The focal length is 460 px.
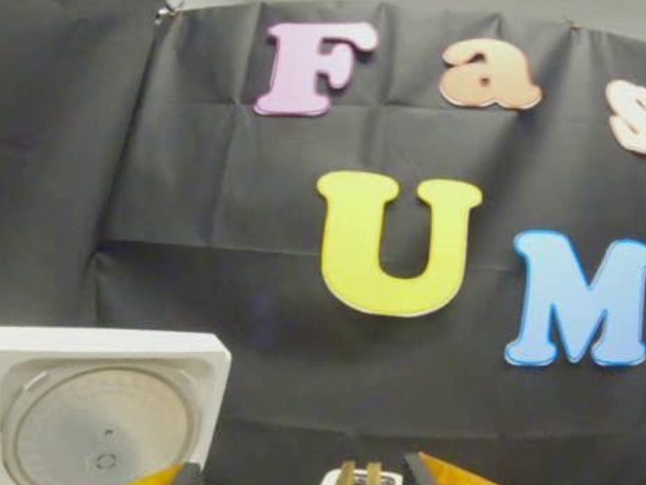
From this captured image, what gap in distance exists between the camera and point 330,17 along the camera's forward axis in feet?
3.774

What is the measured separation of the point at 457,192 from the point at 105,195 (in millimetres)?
855

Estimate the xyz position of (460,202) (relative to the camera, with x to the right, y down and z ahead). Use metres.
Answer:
(0.298, -0.101, 0.938)

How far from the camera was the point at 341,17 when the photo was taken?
1.145m

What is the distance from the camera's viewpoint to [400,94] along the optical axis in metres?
1.039

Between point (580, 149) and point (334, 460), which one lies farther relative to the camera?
point (580, 149)

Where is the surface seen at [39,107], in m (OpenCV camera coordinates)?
(-0.620, -0.354, 0.809)

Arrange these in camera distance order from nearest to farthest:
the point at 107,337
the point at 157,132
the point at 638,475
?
1. the point at 107,337
2. the point at 638,475
3. the point at 157,132

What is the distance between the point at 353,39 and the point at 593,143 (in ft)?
2.274

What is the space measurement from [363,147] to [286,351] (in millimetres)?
543

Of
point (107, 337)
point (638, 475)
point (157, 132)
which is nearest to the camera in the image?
point (107, 337)

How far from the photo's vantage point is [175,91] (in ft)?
3.725

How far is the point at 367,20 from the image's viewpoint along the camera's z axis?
112.9 cm

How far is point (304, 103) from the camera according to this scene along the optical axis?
3.488 feet

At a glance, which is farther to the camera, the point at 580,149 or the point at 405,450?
the point at 580,149

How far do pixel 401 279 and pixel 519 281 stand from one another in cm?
25.8

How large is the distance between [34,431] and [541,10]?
10.499 feet

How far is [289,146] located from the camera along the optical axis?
3.382 ft

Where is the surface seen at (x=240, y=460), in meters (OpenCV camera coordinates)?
(-0.177, 0.535, 0.853)

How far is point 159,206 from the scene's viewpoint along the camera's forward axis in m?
1.025

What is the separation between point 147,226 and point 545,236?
91.8cm

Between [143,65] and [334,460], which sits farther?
[143,65]

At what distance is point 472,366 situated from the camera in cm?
86.1
